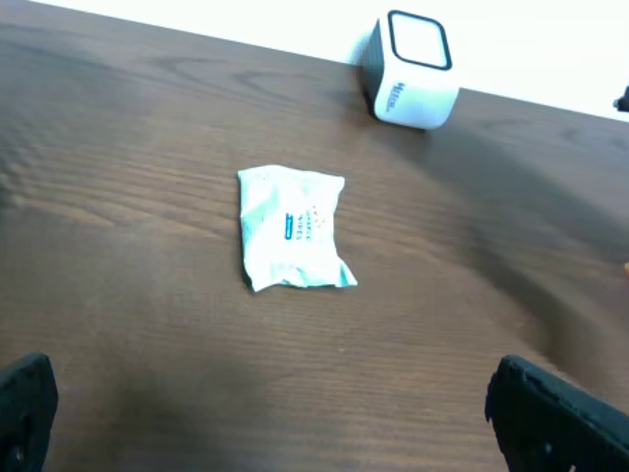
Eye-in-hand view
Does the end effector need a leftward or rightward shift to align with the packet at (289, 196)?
With respect to the fingers, the packet at (289, 196) is located on the right.
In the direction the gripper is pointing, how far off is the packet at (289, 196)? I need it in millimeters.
Looking down the gripper's axis, the fingertips are behind the packet at (289, 196) by 222 mm.
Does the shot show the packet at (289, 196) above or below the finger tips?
In the shot, the packet at (289, 196) is above the finger tips.
